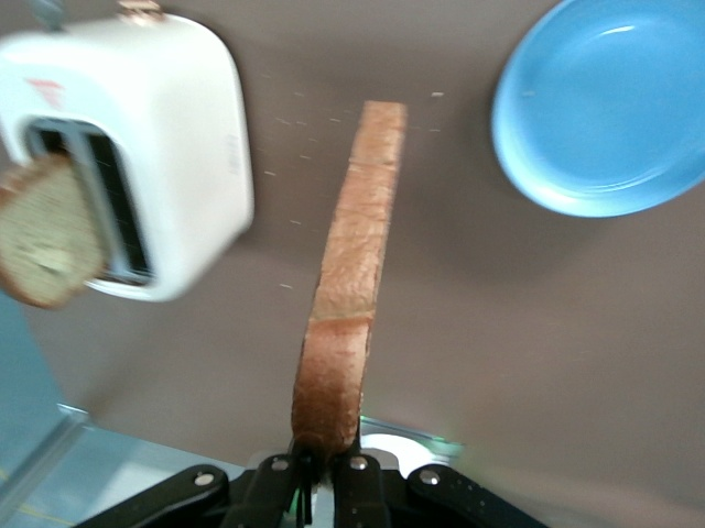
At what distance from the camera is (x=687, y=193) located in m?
0.402

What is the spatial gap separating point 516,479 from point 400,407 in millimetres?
245

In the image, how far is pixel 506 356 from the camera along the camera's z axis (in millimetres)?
563

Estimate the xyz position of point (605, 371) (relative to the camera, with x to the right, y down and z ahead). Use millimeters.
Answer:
(319, 131, 542)

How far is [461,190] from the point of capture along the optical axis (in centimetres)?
44.6

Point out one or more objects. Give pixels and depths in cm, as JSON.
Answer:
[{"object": "slice", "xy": [350, 276], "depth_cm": 12.8}]

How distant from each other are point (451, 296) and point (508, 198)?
0.468 ft

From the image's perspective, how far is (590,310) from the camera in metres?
0.496

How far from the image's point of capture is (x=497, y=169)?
1.398 ft

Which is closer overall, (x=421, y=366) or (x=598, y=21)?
(x=598, y=21)

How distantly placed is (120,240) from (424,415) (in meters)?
0.498

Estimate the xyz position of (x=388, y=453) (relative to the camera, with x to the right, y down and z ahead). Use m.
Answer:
(0.050, 0.290, 0.666)

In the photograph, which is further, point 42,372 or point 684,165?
point 42,372

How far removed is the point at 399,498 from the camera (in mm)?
109

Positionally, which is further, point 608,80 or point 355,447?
point 608,80

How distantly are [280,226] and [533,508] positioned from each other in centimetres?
66.7

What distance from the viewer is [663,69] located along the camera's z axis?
0.345 metres

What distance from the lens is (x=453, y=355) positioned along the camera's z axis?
0.582m
